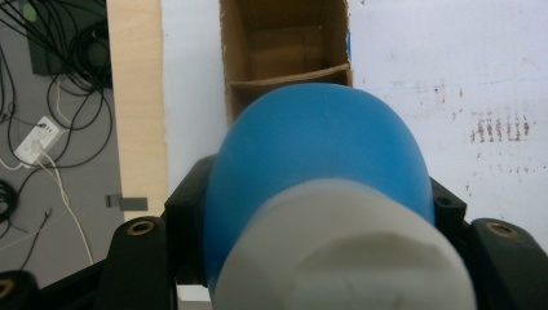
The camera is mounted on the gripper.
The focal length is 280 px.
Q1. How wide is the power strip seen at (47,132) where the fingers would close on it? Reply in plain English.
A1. To fit around the power strip seen at (47,132), the fingers should spread 10.0 centimeters.

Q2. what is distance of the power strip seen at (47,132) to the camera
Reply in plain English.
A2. In camera coordinates, the power strip seen at (47,132) has a depth of 112.7 centimeters.

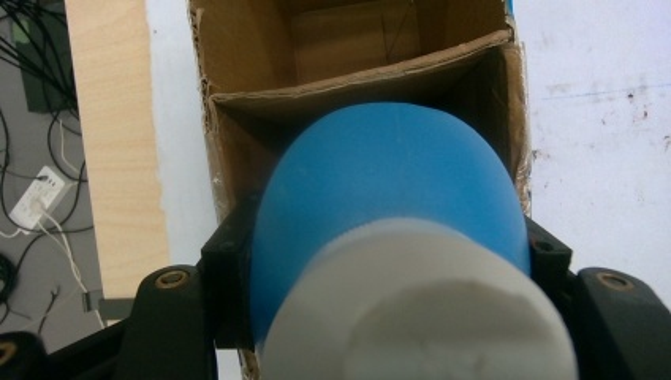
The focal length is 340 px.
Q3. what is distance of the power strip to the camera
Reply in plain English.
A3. In camera coordinates, the power strip has a depth of 106.3 centimeters.

